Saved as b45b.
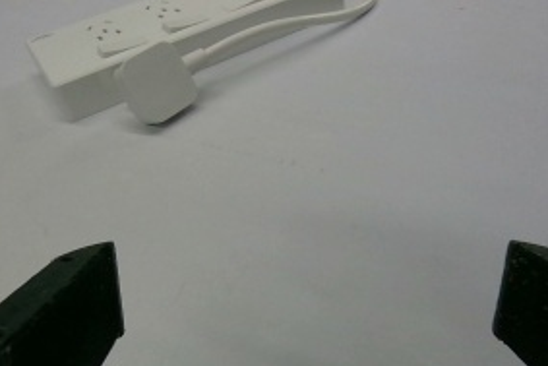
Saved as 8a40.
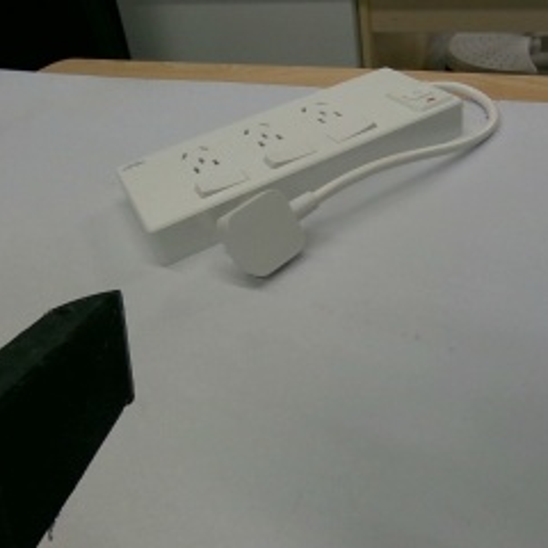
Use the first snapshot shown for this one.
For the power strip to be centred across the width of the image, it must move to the right.
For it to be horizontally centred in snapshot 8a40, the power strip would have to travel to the left.
